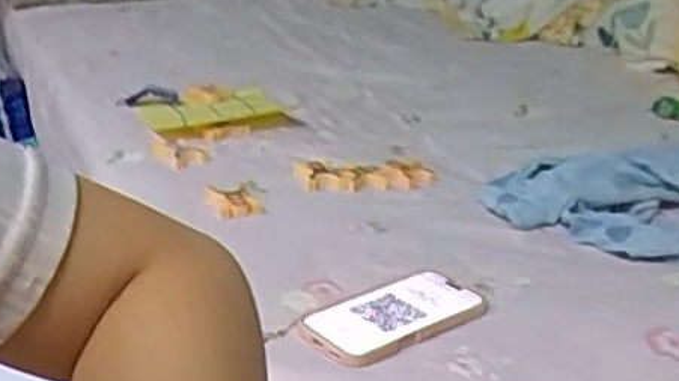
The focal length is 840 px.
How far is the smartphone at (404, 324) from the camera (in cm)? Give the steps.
Opposite edges: (319, 347), (467, 288)
True span across the line of sight ≈ 13.4 cm
Span in the image = √((467 − 319)² + (347 − 288)²) = 159 px
Distance = focal length × true span / span in the image = 840 × 13.4 / 159 = 70.8 cm
